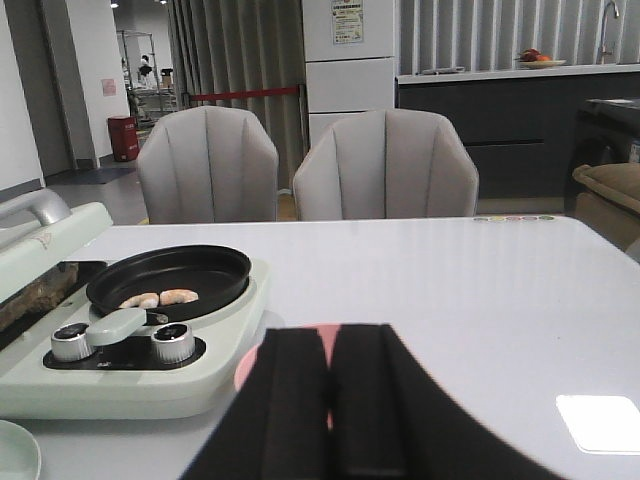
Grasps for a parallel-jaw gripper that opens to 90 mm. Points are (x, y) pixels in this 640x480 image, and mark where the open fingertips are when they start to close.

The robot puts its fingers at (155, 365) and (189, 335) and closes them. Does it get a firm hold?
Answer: Yes

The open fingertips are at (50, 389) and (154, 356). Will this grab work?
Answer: No

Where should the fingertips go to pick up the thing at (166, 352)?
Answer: [[139, 357], [208, 342]]

